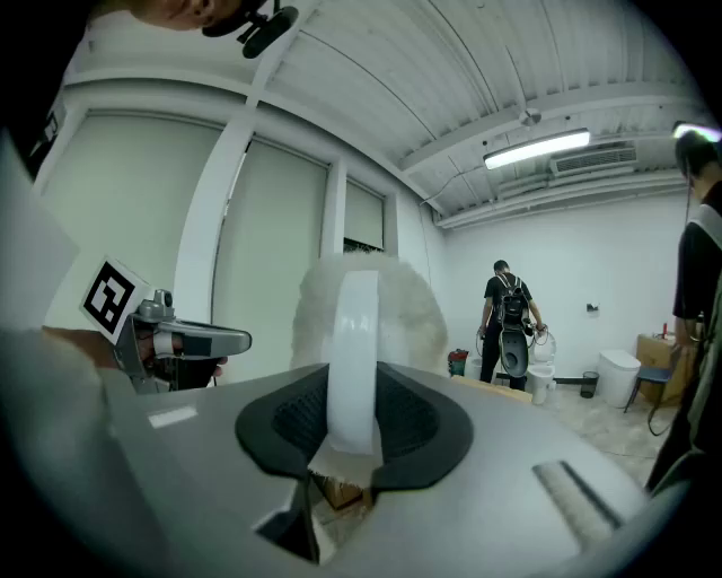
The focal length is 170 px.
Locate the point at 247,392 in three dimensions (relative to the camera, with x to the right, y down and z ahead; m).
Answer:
(-0.051, 0.049, 0.060)

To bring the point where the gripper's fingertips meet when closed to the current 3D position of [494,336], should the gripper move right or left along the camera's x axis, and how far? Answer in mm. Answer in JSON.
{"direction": "right", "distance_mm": 1420}

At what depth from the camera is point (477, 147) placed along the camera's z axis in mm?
1414

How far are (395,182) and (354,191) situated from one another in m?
0.62

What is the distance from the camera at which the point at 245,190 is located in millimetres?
1065

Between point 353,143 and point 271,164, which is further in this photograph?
point 353,143

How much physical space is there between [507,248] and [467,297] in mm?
1001

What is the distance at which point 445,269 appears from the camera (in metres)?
2.73

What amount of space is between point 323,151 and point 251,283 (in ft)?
4.52

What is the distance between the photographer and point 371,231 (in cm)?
194.9

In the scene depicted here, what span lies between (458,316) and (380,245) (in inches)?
71.71

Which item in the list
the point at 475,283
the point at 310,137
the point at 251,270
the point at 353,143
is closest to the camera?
the point at 251,270

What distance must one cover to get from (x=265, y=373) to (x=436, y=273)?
247.0 centimetres

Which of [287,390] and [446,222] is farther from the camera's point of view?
[446,222]

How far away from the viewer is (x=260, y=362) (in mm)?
1069

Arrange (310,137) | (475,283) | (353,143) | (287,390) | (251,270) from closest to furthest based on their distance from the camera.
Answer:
(287,390), (251,270), (310,137), (353,143), (475,283)

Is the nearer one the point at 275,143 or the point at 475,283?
the point at 275,143

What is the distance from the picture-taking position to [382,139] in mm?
1524

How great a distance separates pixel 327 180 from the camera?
1.55 metres

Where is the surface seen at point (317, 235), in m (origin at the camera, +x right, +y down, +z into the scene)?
(-0.397, -0.431, 1.469)

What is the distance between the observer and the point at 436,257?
2546 mm

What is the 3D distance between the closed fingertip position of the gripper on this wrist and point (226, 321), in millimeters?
1261

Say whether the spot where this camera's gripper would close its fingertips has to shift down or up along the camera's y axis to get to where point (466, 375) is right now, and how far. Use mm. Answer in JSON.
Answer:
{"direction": "down", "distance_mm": 1199}

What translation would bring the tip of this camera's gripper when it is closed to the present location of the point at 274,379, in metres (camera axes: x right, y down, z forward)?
(-0.038, -0.004, -0.032)

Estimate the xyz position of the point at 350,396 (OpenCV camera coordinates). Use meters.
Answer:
(-0.006, 0.057, 0.077)

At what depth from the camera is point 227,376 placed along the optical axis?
909mm

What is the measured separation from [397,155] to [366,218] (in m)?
0.89
